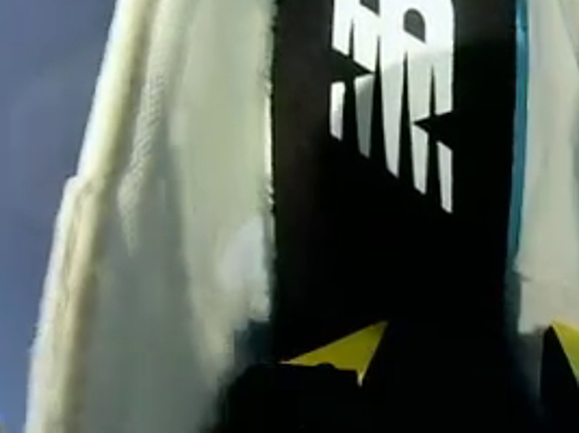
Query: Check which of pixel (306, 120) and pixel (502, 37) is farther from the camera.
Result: pixel (306, 120)
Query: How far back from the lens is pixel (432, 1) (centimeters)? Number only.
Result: 9.0
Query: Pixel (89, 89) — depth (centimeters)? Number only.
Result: 18.2
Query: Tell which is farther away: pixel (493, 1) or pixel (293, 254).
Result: pixel (293, 254)
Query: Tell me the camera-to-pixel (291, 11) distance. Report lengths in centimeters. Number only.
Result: 10.3
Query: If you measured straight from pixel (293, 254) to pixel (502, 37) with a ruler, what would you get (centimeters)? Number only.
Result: 7.3
